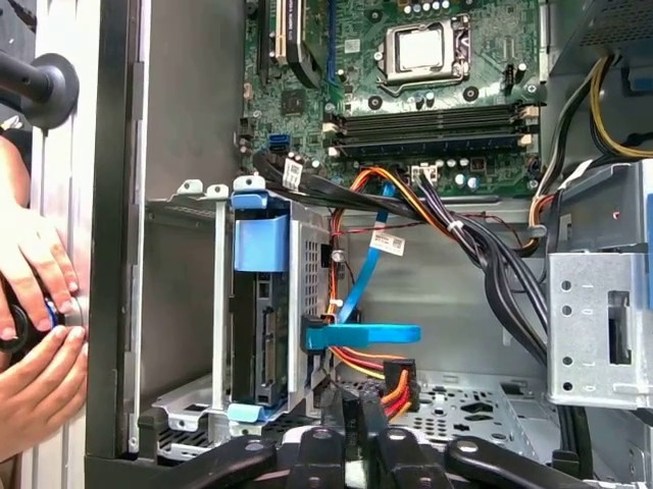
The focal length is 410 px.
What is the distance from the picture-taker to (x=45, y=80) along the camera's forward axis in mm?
428

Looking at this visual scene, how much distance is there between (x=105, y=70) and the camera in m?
0.210

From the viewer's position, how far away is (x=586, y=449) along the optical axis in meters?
0.171

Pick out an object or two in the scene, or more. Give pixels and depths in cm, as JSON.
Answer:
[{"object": "flat plug", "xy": [363, 333], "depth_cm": 21.8}, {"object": "disk", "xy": [260, 331], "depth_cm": 20.5}]

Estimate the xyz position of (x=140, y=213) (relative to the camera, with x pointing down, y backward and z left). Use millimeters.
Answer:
(-19, -208, 96)

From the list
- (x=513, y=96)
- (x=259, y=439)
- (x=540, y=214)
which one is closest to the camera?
(x=259, y=439)

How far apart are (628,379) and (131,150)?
24.7cm

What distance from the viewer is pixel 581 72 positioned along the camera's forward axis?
0.988 ft

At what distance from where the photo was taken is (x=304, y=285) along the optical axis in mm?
221

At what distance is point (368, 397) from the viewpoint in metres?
0.147

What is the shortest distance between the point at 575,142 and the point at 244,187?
0.823 feet

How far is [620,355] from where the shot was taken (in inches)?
6.16

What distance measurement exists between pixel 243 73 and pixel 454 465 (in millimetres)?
361

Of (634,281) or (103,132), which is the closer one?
(634,281)

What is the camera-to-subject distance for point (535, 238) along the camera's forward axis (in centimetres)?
27.3

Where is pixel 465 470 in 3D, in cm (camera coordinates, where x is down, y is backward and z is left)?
(5.5, -10.1, -3.5)

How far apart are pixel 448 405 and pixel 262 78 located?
0.300 meters
